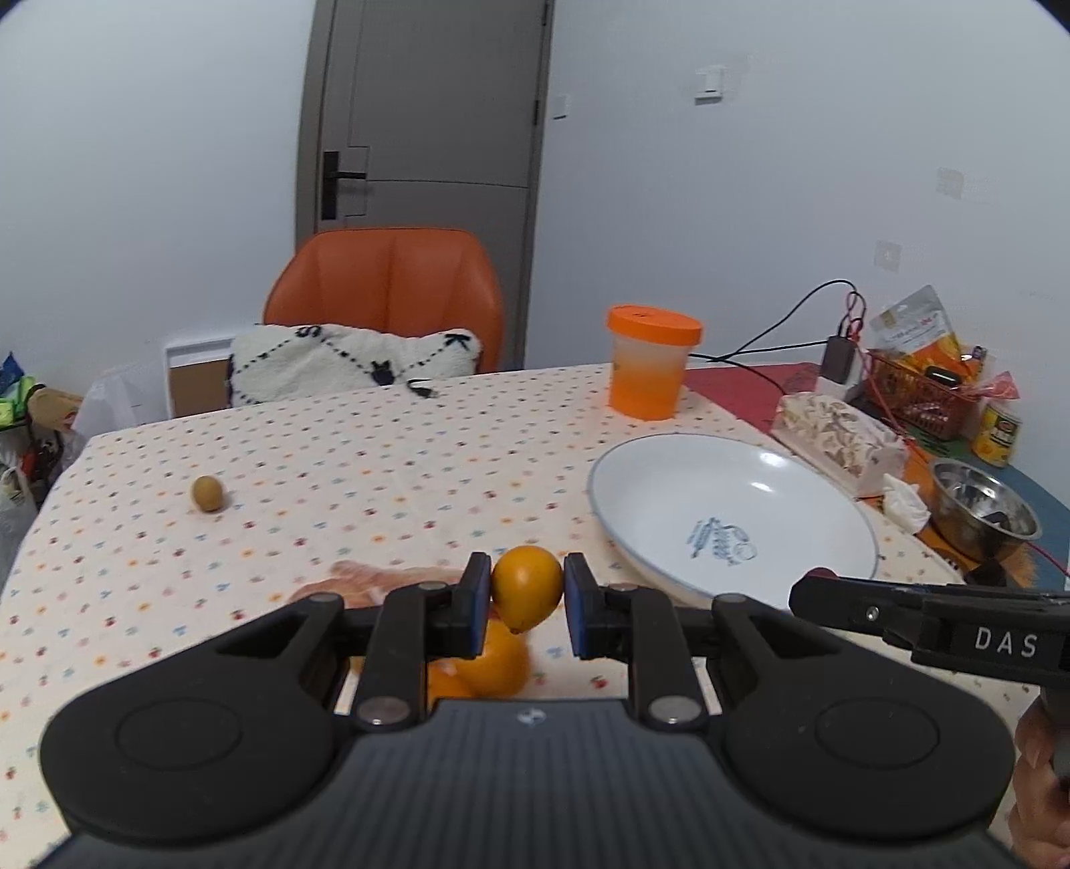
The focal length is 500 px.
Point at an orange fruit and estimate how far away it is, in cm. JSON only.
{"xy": [525, 580], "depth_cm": 13.3}
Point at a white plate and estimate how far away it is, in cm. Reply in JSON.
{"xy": [703, 514], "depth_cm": 35.4}
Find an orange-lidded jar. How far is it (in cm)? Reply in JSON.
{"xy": [652, 339], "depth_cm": 47.5}
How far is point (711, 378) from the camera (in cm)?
67.5
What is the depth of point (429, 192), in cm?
155.1
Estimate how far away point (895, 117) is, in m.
0.58
